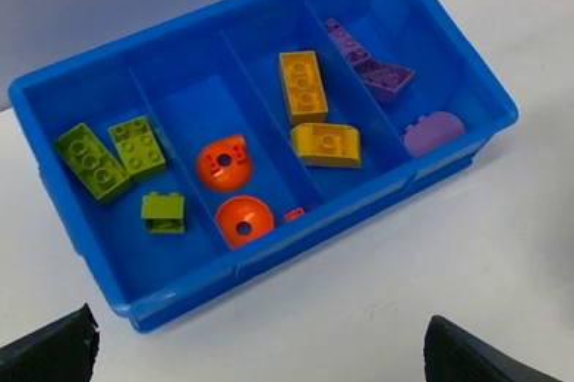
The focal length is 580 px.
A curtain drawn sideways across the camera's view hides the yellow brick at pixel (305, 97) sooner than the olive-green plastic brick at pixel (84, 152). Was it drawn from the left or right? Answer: right
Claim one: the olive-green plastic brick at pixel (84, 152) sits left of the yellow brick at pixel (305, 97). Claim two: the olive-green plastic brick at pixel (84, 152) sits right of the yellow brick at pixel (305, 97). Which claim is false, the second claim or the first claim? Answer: the second claim
